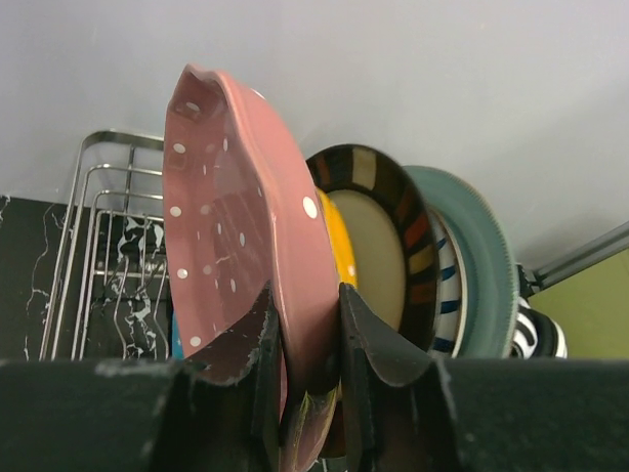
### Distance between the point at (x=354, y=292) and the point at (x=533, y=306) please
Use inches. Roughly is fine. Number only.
21

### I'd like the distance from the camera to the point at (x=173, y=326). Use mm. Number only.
357

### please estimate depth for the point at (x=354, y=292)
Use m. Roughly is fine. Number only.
0.13

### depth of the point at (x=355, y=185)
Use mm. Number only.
295

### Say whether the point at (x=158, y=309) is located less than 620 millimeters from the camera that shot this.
Yes.

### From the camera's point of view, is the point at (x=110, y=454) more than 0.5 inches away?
Yes.

